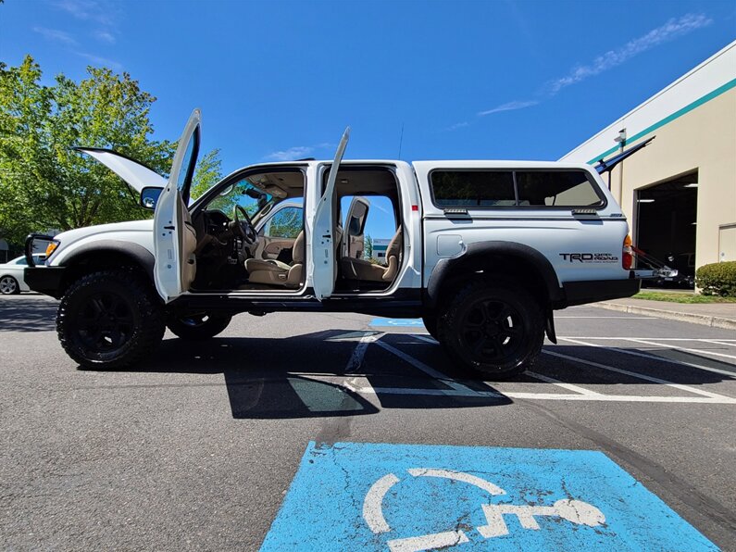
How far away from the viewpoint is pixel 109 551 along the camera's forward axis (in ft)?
5.82

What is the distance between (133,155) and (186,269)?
20796 mm

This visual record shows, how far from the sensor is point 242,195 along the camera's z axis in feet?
16.6

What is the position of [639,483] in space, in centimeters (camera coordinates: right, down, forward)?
(151, 115, 240)

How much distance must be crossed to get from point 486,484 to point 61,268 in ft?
14.6

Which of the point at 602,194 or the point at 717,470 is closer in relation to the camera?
the point at 717,470

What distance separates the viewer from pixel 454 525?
195cm

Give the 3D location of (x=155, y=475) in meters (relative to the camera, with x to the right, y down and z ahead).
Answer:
(-1.18, 1.11, 2.38)

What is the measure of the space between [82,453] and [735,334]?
1043 cm

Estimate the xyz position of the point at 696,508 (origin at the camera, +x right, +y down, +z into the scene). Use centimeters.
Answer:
(166, 117, 217)

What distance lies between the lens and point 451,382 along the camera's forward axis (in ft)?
13.9

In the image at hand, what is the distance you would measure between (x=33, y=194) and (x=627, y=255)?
74.5 ft

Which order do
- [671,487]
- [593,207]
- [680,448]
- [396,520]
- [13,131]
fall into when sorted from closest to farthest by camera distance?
[396,520]
[671,487]
[680,448]
[593,207]
[13,131]

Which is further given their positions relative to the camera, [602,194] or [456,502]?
[602,194]

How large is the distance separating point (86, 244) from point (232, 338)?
262 cm

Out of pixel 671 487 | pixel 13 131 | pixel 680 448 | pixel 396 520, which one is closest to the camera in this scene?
pixel 396 520

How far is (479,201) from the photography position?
4.38 metres

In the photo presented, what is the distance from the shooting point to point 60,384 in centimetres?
393

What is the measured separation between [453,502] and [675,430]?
2125 mm

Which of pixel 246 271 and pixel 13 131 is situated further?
pixel 13 131

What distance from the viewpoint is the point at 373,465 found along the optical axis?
2.51 m

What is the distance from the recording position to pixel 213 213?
4.89m

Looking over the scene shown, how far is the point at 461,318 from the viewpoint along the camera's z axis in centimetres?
420
